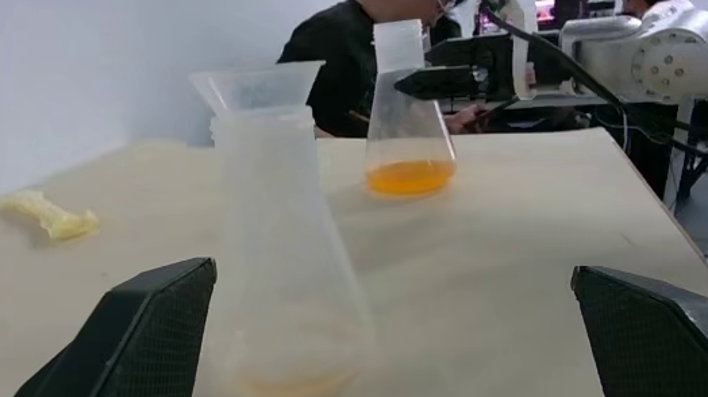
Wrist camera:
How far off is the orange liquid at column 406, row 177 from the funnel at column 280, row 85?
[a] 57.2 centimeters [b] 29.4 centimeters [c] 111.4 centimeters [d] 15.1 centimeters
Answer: [b]
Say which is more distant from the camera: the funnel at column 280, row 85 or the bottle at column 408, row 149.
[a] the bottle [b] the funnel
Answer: [a]
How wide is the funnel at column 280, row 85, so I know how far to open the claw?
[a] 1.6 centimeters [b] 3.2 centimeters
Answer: [a]
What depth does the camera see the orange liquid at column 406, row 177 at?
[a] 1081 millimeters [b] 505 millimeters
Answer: [b]
